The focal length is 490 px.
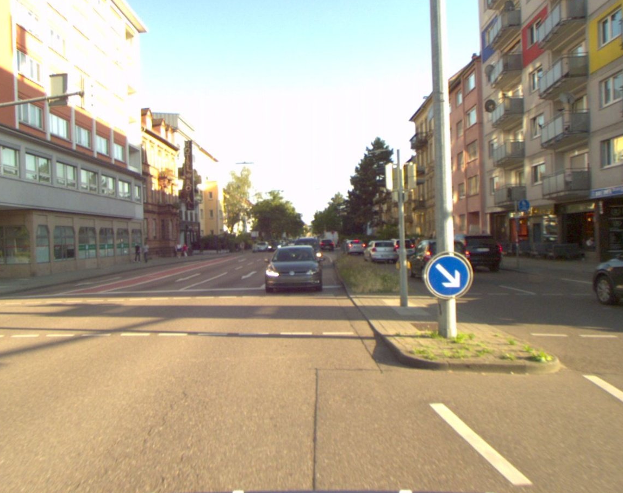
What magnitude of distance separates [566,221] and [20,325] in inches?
1117

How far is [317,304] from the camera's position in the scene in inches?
527

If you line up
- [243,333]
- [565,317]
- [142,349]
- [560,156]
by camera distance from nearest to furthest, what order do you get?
[142,349], [243,333], [565,317], [560,156]

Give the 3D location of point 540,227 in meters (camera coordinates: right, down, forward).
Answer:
(13.91, -1.17, 33.70)

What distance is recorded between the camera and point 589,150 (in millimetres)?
27655

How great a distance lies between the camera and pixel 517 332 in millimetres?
9485

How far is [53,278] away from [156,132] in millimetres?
26242

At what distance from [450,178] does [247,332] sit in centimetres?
4594

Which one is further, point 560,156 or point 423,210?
point 423,210

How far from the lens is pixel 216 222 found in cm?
7431

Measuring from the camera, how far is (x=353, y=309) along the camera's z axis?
12.4 m

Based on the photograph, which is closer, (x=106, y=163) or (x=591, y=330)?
(x=591, y=330)

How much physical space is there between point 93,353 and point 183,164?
56.9 metres

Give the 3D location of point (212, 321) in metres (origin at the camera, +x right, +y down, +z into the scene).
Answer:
(-2.24, 1.63, 10.60)

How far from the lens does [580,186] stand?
26421mm

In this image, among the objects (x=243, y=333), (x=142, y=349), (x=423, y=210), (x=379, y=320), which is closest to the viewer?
(x=142, y=349)

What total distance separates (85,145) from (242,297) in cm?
2575

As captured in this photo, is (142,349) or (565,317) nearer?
(142,349)

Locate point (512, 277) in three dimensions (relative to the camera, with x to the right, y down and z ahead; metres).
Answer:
(8.15, 1.28, 22.36)

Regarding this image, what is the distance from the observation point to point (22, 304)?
49.6 feet

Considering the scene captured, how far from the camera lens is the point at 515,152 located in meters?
34.0

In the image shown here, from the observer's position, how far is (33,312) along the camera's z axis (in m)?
12.9

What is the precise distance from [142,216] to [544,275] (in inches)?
1367
